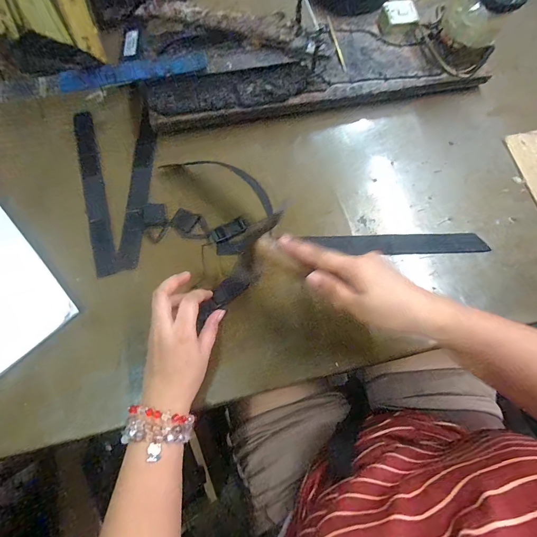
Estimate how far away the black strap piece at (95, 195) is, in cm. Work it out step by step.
Endpoints: (80, 111), (108, 276)
Physical span: about 22.8 cm
Span in pixels = sqrt((108 - 80)^2 + (276 - 111)^2) = 167 px
Focal length: about 310 px
Distance = focal length * physical span / span in pixels = 310 * 22.8 / 167 = 42.3 cm
